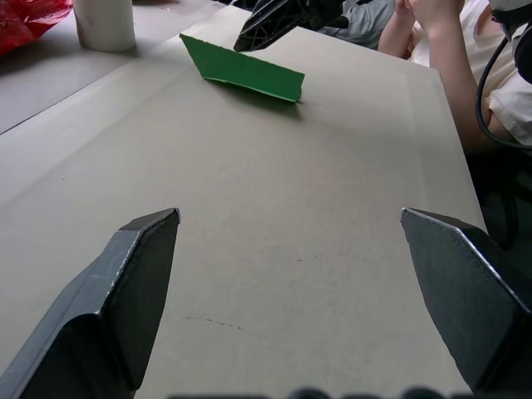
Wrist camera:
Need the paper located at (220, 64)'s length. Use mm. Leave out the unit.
127
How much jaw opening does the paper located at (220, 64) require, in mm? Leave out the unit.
34
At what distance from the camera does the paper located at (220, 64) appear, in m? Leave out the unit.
0.352
